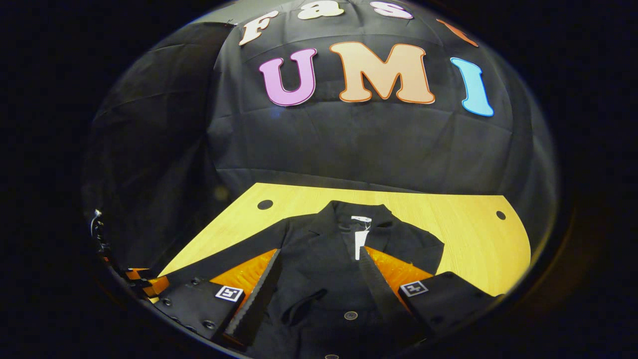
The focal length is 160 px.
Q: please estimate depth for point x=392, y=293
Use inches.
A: 2.8
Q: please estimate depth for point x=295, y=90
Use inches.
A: 22.2
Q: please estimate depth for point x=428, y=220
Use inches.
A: 14.7
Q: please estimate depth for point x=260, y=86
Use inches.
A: 23.3
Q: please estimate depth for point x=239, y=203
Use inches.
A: 21.2
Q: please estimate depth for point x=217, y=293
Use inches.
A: 2.4
